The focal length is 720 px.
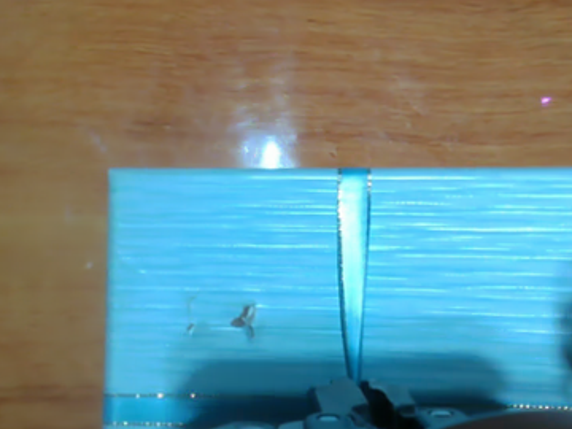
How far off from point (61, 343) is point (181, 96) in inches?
5.31

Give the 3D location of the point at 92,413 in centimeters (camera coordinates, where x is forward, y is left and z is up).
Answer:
(34.0, 9.3, -9.7)

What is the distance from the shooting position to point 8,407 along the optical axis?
13.28 inches

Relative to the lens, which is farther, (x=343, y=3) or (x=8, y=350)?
(x=343, y=3)

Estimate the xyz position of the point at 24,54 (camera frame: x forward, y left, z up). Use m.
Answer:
(0.350, 0.129, 0.079)

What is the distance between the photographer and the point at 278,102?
356 mm

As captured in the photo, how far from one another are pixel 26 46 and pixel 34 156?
5.4 centimetres

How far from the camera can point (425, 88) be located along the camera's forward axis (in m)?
0.361

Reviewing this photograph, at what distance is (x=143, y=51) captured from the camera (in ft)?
1.160

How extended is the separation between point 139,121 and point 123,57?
3.2 cm

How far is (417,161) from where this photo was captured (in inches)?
14.09

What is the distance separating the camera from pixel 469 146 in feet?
1.181

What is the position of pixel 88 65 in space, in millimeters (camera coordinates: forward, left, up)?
(351, 97, 73)

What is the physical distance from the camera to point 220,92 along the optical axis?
354mm

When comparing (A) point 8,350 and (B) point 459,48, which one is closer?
(A) point 8,350

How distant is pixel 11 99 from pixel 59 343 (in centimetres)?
12.2

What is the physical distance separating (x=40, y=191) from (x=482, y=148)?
217 millimetres

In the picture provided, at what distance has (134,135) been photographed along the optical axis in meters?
0.350

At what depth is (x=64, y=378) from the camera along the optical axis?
0.340m

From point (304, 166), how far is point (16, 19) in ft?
0.521
